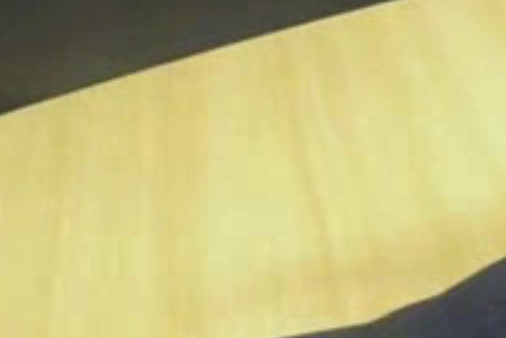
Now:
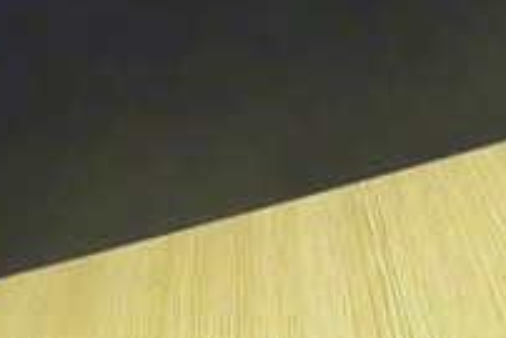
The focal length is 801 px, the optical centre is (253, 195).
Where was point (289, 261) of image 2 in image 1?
[425, 64]
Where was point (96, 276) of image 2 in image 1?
[188, 90]
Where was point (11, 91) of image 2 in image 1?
out of view
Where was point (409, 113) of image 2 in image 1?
out of view
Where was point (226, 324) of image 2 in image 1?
[371, 128]
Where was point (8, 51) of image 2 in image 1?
out of view
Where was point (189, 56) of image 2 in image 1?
out of view
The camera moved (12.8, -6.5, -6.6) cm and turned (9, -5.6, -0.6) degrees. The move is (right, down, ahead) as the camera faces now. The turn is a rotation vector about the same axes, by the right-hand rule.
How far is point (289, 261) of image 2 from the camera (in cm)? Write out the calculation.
Match in image 1: (425, 64)
Lens distortion: too large to triangulate
Estimated depth ≈ 53.9 cm
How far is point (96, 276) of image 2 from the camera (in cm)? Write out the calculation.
Match in image 1: (188, 90)
Lens distortion: too large to triangulate
Estimated depth ≈ 59.9 cm
